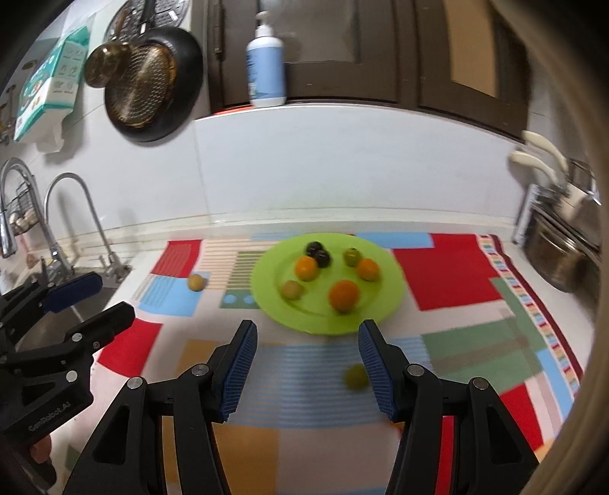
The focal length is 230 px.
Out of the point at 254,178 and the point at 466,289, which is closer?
the point at 466,289

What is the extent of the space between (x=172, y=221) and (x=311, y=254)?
0.984 ft

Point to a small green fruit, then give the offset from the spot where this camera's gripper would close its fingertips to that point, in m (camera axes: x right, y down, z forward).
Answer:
(355, 376), offset (0.044, 0.073, 0.072)

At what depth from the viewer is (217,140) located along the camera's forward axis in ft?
1.103

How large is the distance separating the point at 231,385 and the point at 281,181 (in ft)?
1.193

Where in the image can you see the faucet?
(96, 216)

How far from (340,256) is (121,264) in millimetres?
455

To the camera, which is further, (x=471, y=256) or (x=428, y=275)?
(x=471, y=256)

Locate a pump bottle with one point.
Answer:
[265, 72]

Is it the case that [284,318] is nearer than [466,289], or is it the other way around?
[284,318]

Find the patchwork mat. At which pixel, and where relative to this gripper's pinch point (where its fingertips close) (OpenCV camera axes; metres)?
[449,274], offset (0.239, -0.014, 0.217)

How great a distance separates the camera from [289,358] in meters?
0.243

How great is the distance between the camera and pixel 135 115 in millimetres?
253

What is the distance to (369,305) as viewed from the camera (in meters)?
0.290

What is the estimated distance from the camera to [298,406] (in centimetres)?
19.7

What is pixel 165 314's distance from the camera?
0.292 meters

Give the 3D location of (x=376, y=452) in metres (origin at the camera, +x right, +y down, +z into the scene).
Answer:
(0.061, 0.171, 0.151)

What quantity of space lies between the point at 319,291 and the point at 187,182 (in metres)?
0.311

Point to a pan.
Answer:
(152, 84)

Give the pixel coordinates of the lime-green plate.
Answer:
(381, 305)

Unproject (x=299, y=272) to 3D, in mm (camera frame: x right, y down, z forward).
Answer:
(-12, 15, 332)

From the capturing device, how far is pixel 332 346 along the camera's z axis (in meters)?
0.254

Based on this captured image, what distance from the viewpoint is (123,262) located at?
0.410 m
